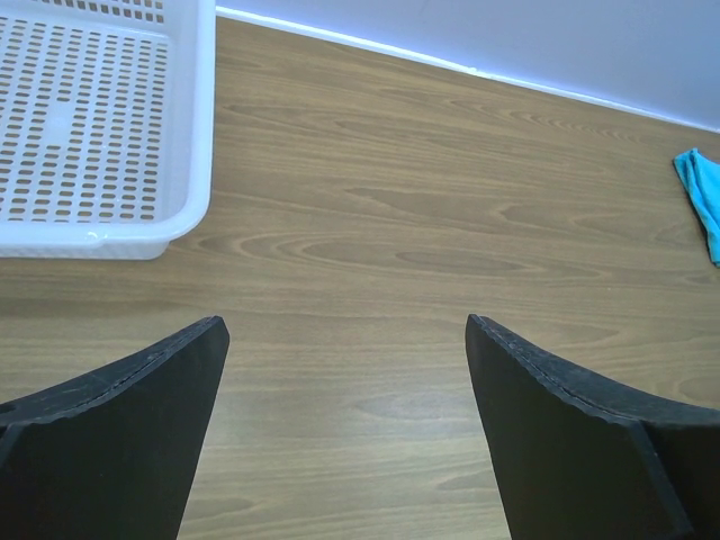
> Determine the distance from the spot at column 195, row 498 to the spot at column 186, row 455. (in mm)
roughly 229 millimeters
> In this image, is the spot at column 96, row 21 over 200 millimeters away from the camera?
yes
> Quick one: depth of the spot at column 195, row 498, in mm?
roughly 307 millimeters
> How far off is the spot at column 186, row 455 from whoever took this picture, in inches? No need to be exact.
roughly 5 inches
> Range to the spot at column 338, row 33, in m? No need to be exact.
roughly 0.58 meters
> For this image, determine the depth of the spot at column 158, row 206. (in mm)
roughly 386 millimeters
